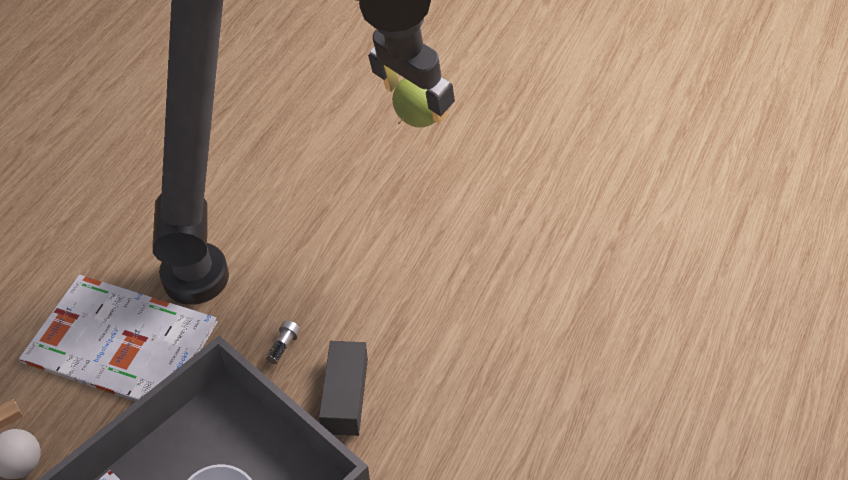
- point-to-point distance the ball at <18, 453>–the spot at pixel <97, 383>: 0.16m.
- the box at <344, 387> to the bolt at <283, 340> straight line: 0.14m.
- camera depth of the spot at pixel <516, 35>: 2.01m.
